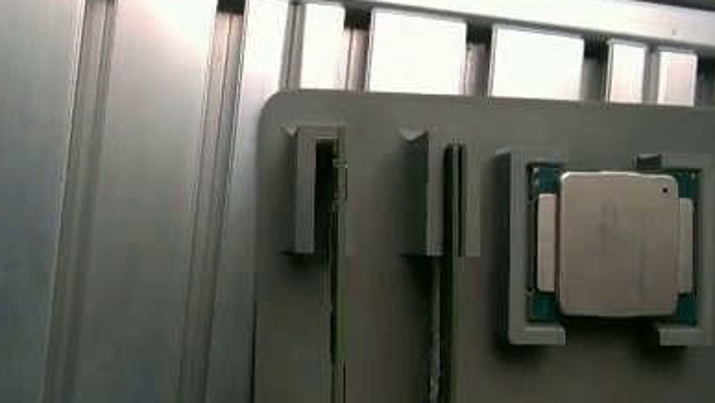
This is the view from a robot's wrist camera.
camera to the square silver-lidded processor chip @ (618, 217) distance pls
21 cm.
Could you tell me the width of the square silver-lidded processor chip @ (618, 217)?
4 cm.
